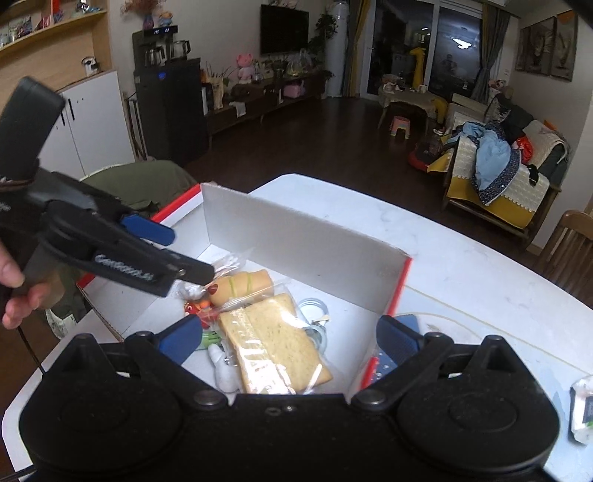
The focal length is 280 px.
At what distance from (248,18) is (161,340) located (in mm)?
3366

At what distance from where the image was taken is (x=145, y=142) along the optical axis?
6.392 ft

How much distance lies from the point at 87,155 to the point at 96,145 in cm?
9.3

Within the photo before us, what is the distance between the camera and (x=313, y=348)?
25.8 centimetres

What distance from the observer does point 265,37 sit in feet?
8.31

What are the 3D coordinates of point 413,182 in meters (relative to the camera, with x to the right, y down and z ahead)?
(0.985, -0.582, 2.018)

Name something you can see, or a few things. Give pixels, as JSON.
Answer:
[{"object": "coiled clear tube", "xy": [315, 308]}]

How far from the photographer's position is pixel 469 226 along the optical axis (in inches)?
63.40

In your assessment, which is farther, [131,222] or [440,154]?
[440,154]

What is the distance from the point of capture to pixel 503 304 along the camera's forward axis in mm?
345

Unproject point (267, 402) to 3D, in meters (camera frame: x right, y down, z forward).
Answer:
(-0.005, 0.033, 0.056)

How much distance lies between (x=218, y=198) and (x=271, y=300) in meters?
0.16

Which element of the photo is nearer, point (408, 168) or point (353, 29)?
point (408, 168)

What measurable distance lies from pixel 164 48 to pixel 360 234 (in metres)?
2.34

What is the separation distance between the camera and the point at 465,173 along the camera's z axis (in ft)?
4.78

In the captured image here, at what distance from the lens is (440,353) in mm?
74

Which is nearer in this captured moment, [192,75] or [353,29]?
[192,75]

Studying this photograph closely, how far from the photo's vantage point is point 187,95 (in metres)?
1.80
